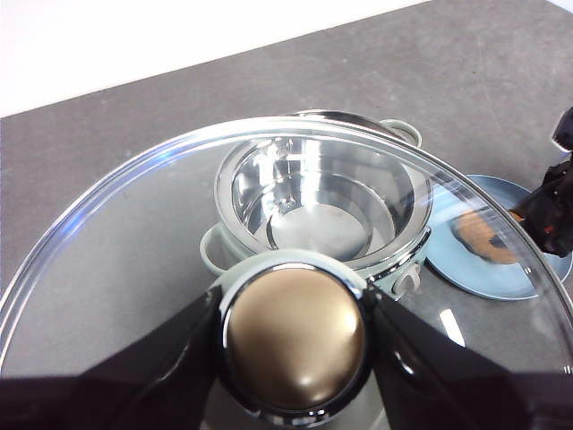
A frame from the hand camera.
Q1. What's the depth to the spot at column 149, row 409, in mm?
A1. around 76 millimeters

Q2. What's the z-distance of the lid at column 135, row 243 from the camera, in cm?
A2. around 55.7 centimeters

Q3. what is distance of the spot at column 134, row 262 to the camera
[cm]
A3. around 54.0 centimeters

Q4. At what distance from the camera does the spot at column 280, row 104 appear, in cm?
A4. around 75.0 centimeters

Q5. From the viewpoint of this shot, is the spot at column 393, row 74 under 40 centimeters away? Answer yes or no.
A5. no

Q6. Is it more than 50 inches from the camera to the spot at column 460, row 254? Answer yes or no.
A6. no

